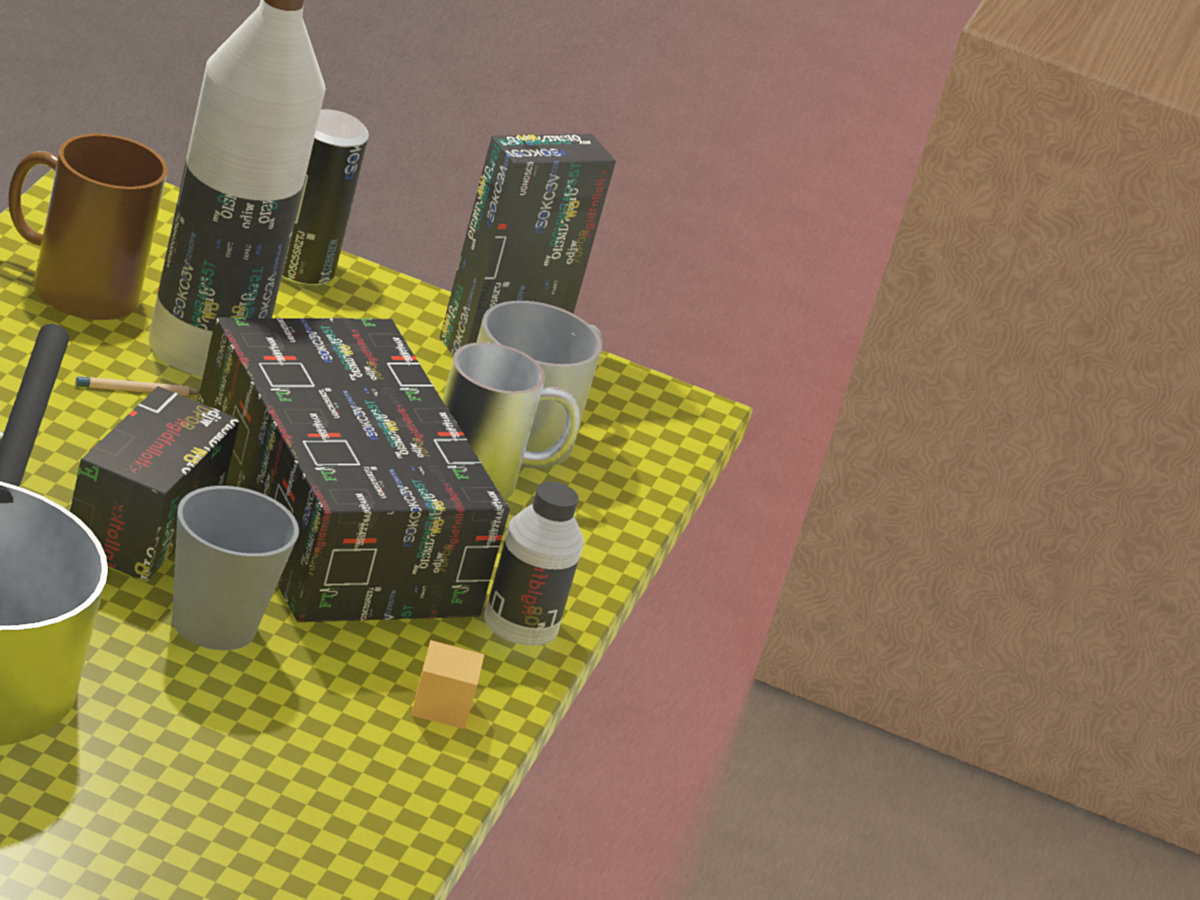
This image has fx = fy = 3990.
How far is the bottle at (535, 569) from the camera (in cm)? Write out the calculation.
Real span ≈ 11.8 cm
Edges: (515, 642), (560, 483)
Span in the image = √((560 − 515)² + (642 − 483)²) = 165 px
Distance from the camera = focal length × real span / span in the image = 3990 × 11.8 / 165 = 285.3 cm
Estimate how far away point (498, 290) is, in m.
3.054
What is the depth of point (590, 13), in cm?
554.3
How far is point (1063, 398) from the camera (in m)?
3.973
